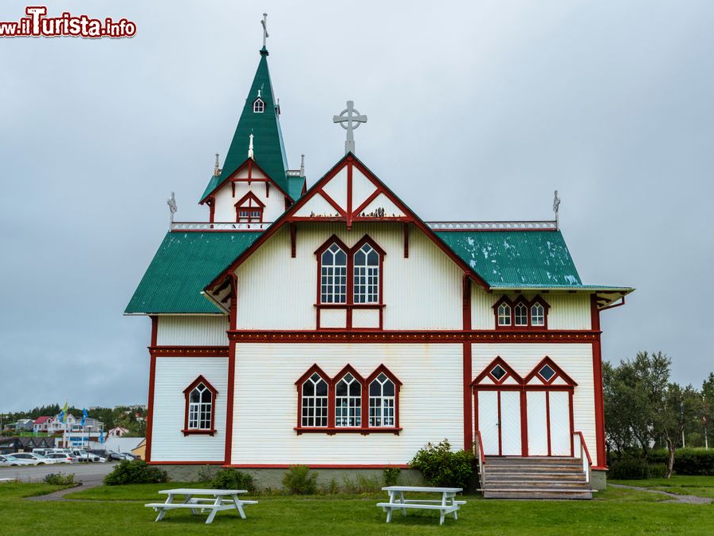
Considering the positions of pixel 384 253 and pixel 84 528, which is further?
pixel 384 253

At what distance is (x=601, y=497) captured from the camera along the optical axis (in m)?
21.8

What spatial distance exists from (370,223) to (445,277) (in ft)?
9.85

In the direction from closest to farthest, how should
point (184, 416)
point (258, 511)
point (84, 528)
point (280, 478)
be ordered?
point (84, 528) < point (258, 511) < point (280, 478) < point (184, 416)

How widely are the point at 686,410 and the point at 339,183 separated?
20955 mm

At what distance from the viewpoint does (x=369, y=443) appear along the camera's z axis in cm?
2368

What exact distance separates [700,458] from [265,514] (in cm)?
2683

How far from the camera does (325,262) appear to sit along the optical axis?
24.8 m

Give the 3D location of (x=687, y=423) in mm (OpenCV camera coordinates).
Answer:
(15070, 7071, 34504)

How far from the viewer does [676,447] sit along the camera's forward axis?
123 feet

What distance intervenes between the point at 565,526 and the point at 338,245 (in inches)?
467

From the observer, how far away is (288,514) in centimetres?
1736

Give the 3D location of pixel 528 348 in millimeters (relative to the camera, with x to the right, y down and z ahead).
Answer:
(5466, 2549, 24167)

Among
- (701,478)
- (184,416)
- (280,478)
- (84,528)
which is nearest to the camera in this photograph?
(84,528)

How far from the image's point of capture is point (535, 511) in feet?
58.8

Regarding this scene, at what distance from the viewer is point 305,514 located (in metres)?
17.4

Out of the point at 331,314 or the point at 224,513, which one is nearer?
the point at 224,513

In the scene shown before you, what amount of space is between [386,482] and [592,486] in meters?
6.27

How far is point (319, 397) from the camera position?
24074 millimetres

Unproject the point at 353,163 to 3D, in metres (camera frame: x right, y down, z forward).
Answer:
(-0.11, -3.35, 24.38)

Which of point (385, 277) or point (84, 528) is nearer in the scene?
point (84, 528)

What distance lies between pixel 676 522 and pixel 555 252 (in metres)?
12.4

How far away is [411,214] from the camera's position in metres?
24.1
